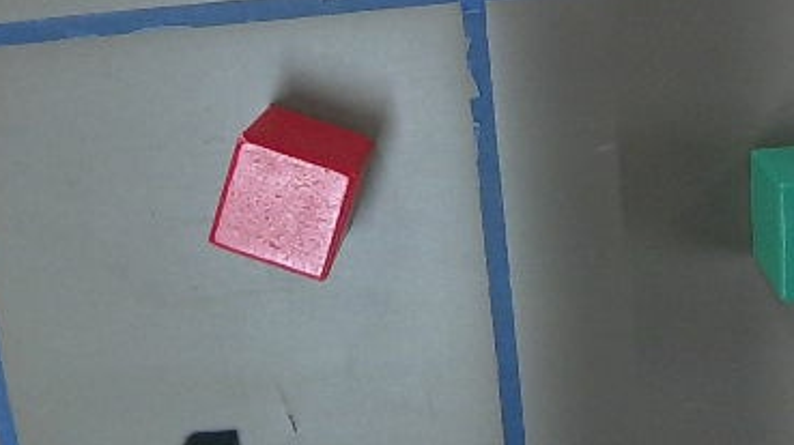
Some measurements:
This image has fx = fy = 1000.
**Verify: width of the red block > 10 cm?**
No

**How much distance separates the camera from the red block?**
I'd estimate 38.1 cm.

